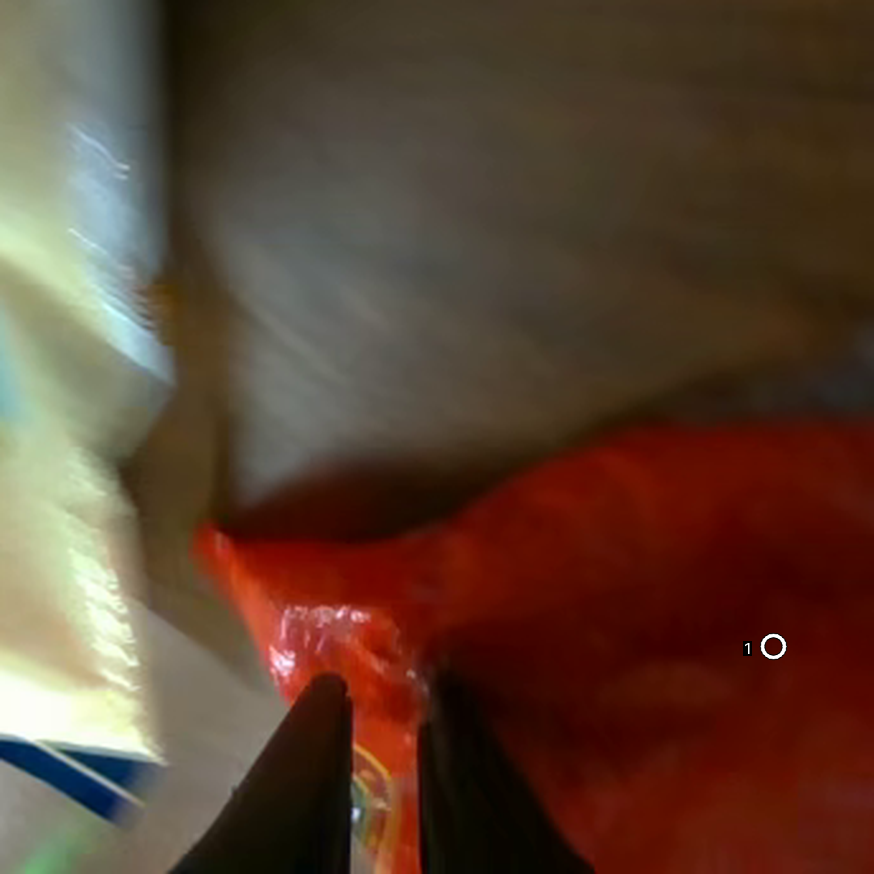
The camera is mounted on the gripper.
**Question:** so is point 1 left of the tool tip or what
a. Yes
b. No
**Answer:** b. No

